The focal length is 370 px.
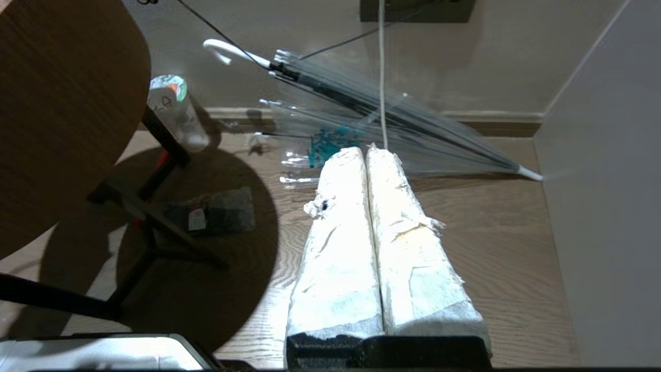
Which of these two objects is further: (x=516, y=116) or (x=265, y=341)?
(x=516, y=116)

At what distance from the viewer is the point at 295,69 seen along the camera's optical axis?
0.638 meters

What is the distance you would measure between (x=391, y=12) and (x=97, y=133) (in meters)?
0.456

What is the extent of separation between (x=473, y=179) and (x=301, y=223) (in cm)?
39.4

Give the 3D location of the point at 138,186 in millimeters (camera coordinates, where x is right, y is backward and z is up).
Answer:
(-453, -873, -2)

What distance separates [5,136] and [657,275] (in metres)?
0.721

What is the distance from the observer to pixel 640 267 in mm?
511

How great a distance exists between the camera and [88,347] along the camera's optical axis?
18.19 inches

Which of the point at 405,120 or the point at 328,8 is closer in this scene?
the point at 328,8

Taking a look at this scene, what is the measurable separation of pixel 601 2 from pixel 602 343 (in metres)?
0.542

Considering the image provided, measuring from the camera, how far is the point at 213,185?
854 mm

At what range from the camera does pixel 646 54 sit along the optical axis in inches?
19.72

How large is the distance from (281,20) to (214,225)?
44.3 cm

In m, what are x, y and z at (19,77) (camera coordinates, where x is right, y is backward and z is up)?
(-0.219, -0.257, 0.077)

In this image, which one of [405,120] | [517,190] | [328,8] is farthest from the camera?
[517,190]

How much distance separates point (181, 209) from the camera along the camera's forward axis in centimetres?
82.2

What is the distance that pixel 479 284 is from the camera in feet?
2.390

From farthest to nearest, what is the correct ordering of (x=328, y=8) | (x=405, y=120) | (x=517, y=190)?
1. (x=517, y=190)
2. (x=405, y=120)
3. (x=328, y=8)

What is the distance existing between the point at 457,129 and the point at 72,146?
0.642 m

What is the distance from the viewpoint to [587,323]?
0.639 m

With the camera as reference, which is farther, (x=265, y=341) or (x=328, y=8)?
(x=265, y=341)

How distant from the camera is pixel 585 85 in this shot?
25.38 inches

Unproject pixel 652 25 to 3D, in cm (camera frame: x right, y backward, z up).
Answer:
(44.1, -49.2, 22.0)
